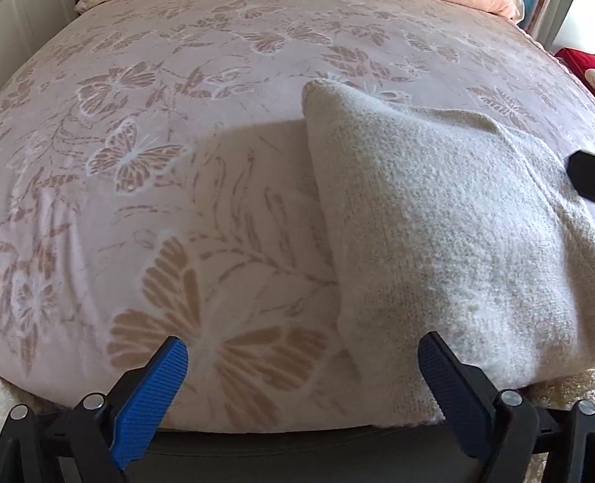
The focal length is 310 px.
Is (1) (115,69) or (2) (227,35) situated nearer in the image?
(1) (115,69)

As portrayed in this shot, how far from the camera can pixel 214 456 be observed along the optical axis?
0.168m

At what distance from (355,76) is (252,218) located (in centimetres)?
26.2

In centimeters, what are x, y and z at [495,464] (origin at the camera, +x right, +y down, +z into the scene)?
(4.0, 4.5, 3.9)

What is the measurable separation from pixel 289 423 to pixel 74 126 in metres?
0.384

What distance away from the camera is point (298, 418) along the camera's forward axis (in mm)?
176

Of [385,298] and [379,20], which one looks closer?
[385,298]

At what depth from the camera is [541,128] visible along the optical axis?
372mm

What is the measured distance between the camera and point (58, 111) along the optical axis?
0.297 meters

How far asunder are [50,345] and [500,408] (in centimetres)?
26.5

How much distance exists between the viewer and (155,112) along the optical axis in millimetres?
293

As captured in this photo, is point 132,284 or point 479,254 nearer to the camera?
point 479,254

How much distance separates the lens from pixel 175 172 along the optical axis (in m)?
0.249

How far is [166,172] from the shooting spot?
0.248m

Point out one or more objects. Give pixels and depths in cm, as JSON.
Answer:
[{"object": "pink butterfly bedspread", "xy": [141, 136], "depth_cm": 27.2}, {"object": "cream knitted garment", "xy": [456, 234], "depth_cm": 15.0}]

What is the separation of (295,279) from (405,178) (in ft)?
0.318

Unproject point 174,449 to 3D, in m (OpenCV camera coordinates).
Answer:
(-0.087, 0.145, 0.166)

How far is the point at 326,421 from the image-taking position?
17.8cm
